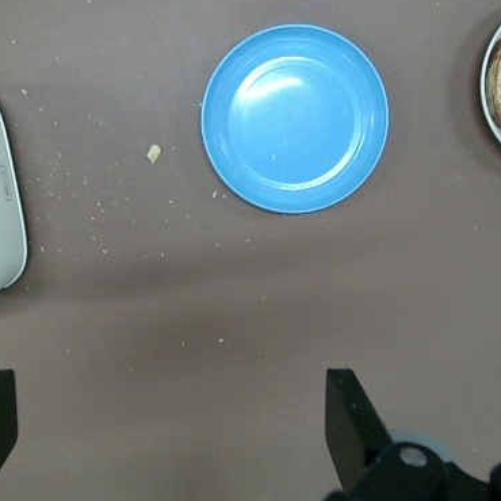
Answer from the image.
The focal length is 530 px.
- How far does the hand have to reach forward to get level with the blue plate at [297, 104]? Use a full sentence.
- The approach depth from the fingertips to the blue plate at [297, 104] is about 16.4 inches.
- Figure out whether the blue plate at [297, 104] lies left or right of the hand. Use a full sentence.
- In this image, the blue plate at [297, 104] sits on the gripper's right.
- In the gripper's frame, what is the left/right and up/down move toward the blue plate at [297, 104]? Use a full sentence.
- The in-plane displacement from the gripper axis to the blue plate at [297, 104] amounts to 4.3 inches right and 4.3 inches up.
